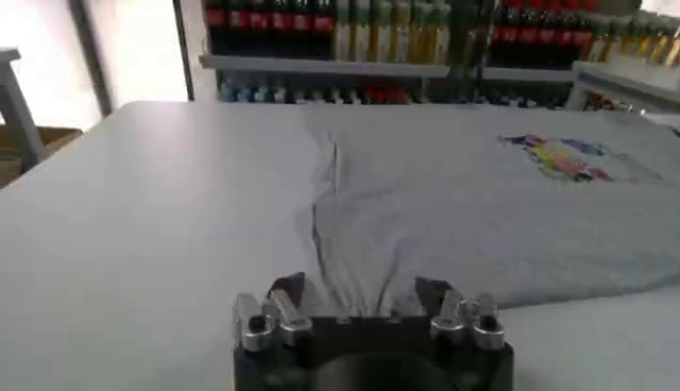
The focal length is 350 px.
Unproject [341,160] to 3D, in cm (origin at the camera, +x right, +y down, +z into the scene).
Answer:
(0.1, -4.3, 38.7)

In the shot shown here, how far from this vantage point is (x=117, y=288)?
223mm

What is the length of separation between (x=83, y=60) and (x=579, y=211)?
6.946 ft

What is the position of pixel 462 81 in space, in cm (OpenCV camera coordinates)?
(43.0, -41.9, 123.4)

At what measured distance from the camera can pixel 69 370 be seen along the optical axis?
0.576 ft

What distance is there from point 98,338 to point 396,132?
38.8cm

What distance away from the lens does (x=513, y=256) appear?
0.258 meters

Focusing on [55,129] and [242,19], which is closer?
[242,19]

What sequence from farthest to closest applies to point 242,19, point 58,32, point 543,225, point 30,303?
point 58,32 → point 242,19 → point 543,225 → point 30,303

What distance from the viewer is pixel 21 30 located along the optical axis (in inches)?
64.52

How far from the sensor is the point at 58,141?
1.648 m

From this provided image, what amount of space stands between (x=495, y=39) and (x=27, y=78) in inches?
86.04

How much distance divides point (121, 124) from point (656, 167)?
2.227 ft

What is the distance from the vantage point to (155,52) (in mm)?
1728

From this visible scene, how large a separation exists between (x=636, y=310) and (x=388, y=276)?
16.4cm

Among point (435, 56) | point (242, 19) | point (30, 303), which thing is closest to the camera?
point (30, 303)

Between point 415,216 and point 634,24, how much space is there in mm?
1595

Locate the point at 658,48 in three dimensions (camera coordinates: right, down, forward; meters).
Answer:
(1.214, -0.580, 1.337)

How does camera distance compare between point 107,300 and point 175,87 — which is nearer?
point 107,300

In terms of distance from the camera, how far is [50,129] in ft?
5.881

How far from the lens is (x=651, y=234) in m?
0.303

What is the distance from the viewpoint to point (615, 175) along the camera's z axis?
0.403m

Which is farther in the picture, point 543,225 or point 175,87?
point 175,87
